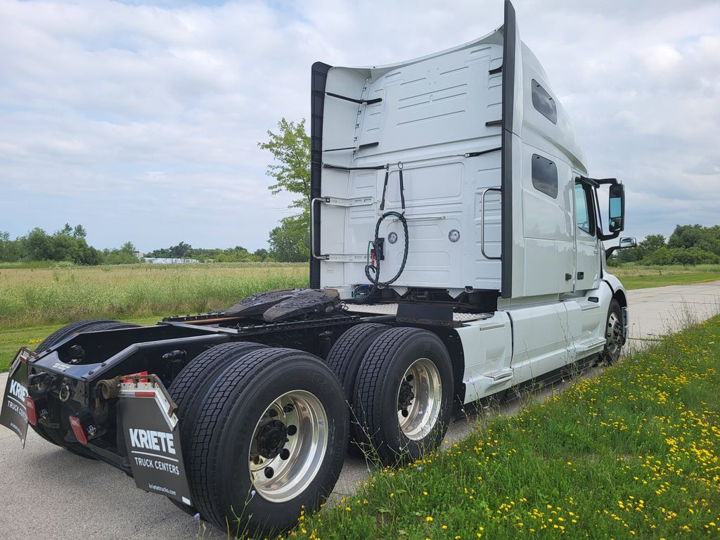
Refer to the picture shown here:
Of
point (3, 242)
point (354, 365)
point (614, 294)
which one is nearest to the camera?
point (354, 365)

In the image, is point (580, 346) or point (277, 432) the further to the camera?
point (580, 346)

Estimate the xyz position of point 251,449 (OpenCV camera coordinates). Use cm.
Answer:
(-55, 91, 263)

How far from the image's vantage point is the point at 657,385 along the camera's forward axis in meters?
5.20

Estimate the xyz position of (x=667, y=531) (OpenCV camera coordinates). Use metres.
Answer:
(1.52, 1.29, 2.57)

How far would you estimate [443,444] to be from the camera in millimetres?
3934

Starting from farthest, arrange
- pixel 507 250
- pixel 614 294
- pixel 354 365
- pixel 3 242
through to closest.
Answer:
pixel 3 242 > pixel 614 294 > pixel 507 250 > pixel 354 365

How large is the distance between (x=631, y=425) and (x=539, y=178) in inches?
98.9

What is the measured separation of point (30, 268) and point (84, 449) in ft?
144

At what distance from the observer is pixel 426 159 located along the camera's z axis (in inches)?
214

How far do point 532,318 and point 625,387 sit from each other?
1180 mm

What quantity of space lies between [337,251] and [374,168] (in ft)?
3.36

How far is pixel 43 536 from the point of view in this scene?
2711mm

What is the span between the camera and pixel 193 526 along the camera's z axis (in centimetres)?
282

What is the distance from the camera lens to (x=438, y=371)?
3.90m

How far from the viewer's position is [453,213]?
523cm

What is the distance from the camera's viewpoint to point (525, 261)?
4891 mm

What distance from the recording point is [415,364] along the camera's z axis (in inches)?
150

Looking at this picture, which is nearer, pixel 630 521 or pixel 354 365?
pixel 630 521

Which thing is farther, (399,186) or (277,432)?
(399,186)

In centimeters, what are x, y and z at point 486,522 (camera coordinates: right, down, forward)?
(62, 124, 256)

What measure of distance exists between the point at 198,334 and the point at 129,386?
121 cm

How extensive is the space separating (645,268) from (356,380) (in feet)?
184
